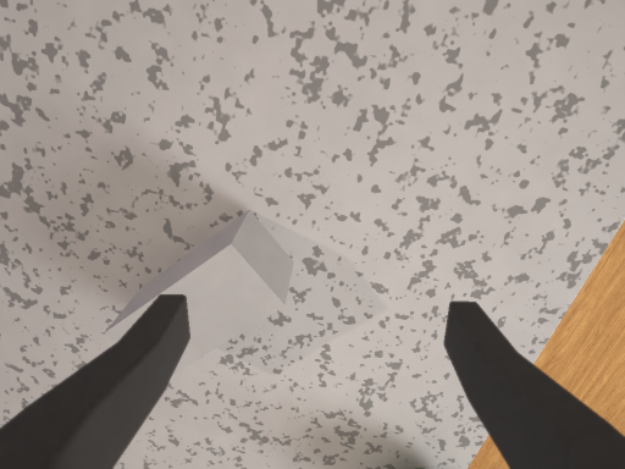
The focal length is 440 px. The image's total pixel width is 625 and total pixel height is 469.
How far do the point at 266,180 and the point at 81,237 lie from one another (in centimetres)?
13.0

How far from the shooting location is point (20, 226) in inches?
11.14

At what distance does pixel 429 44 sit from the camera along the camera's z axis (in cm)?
22.8

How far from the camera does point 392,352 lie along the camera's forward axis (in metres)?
0.307

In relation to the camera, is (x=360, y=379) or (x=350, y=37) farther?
(x=360, y=379)

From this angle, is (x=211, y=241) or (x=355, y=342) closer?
(x=211, y=241)

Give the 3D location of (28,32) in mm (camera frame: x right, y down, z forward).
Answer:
(-153, -109, 236)

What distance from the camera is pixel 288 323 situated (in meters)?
0.302

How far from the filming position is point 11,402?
1.136ft

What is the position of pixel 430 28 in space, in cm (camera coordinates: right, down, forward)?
(6.1, -10.6, 22.5)

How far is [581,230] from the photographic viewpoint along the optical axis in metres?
0.264

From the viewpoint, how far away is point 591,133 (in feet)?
0.791

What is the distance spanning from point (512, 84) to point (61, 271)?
303 mm

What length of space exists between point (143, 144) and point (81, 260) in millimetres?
95

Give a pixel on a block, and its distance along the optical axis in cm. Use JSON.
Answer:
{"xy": [219, 287], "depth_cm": 23.4}

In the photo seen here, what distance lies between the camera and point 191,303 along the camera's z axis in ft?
0.783

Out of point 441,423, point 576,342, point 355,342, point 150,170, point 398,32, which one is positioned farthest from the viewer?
point 576,342

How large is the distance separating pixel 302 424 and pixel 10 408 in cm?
23.4
